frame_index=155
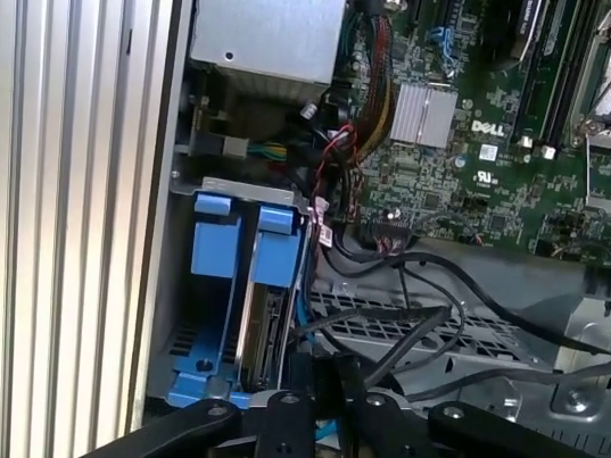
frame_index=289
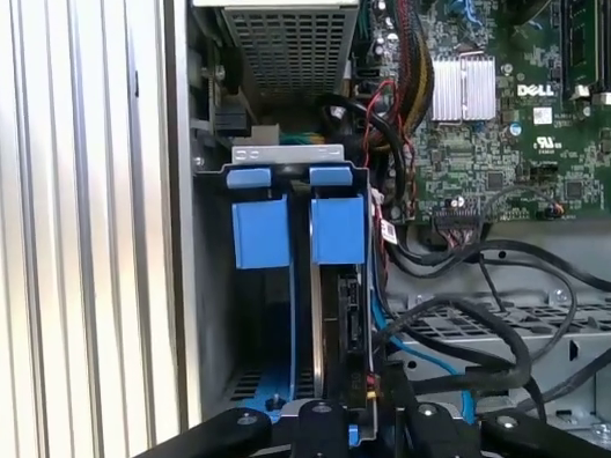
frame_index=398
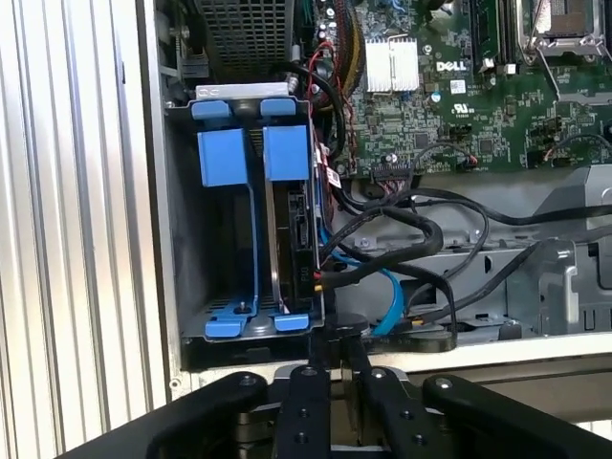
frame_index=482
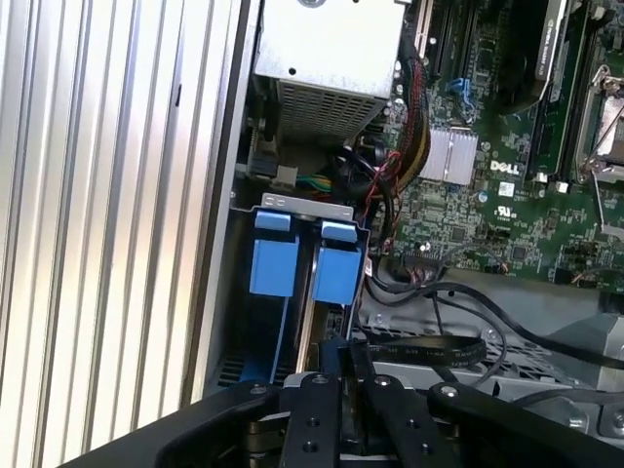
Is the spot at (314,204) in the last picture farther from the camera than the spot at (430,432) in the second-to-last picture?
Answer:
Yes.
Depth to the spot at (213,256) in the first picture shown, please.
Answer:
219 millimetres.
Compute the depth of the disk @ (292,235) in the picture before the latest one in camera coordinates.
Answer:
188 millimetres.
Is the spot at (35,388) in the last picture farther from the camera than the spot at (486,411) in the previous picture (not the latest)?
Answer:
Yes.
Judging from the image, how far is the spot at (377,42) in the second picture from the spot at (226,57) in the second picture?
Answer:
143 millimetres.
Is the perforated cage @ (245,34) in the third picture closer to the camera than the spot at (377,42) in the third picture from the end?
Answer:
Yes.
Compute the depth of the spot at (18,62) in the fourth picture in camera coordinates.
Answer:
311 millimetres.
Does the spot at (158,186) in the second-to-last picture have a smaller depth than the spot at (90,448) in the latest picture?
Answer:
Yes.
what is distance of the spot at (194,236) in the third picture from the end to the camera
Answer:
174 millimetres.
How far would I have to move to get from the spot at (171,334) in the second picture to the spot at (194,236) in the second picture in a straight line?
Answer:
186 millimetres.
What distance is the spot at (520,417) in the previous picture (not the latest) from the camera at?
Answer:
82 millimetres.
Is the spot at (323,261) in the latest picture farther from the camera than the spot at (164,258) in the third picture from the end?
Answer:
No.
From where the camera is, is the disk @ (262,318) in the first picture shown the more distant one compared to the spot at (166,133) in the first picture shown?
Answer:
Yes.
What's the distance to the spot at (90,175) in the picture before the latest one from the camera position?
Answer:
325 millimetres.
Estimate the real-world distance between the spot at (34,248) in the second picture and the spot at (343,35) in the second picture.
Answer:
269 millimetres.
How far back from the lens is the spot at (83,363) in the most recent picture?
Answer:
328 millimetres.
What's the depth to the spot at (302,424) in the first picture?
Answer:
93 millimetres.
